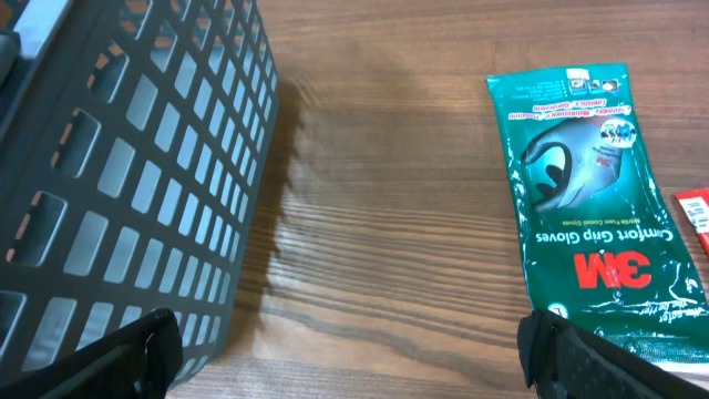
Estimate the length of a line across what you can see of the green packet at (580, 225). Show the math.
Physical size ≈ 13.1 cm
Endpoints: (519, 237), (666, 209)
Size in the image = √((666 − 519)² + (237 − 209)²) = 150 px
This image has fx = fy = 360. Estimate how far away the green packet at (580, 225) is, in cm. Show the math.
Distance from the camera = focal length × physical size / size in the image = 360 × 13.1 / 150 = 31.4 cm
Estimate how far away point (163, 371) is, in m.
0.088
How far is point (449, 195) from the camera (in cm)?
36.3
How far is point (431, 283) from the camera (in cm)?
33.6
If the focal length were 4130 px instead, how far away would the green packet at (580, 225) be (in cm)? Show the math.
Distance from the camera = focal length × physical size / size in the image = 4130 × 13.1 / 150 = 360.7 cm
